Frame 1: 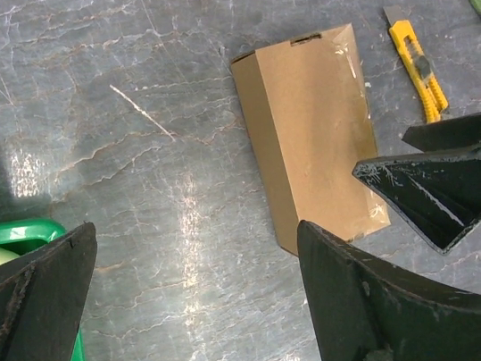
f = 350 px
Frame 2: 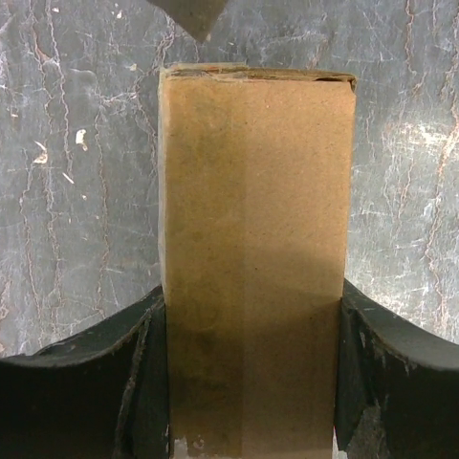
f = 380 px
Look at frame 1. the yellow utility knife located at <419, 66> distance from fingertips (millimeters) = 341
